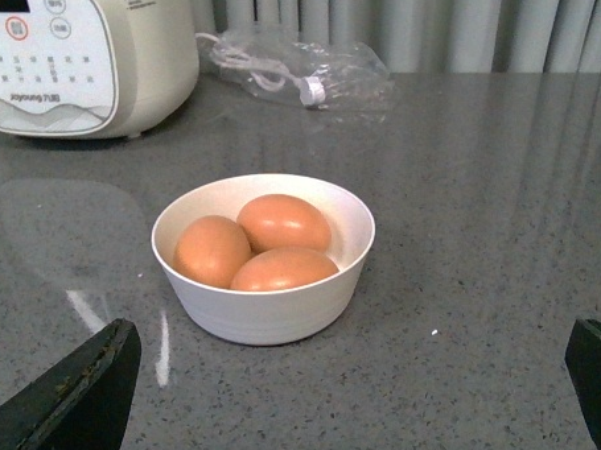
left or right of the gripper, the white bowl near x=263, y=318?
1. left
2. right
1.
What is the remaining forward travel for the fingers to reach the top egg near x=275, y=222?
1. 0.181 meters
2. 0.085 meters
1.
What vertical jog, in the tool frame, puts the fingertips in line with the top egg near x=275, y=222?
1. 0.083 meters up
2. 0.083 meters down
2.
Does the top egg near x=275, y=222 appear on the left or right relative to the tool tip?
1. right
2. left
2.
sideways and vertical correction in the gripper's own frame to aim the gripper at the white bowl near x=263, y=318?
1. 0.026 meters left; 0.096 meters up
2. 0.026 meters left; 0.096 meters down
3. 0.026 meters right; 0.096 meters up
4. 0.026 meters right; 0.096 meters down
2.
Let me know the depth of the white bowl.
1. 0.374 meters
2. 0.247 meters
2.
